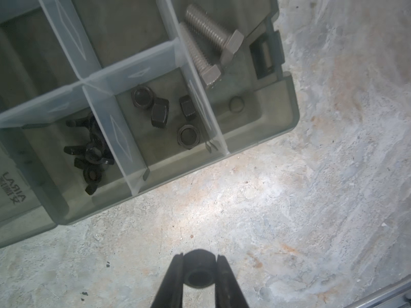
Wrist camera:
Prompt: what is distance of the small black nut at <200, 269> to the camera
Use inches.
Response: Its depth is about 3.3 in.

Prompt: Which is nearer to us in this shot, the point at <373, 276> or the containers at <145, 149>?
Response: It looks like the containers at <145, 149> is nearer.

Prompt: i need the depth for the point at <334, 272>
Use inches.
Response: It's 9.2 in away.

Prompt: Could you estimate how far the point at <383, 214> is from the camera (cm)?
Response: Maybe 22.6 cm.

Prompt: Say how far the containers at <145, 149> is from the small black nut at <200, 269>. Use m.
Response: 0.115 m

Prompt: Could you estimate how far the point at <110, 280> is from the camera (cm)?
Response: The point at <110, 280> sits about 18.9 cm away.

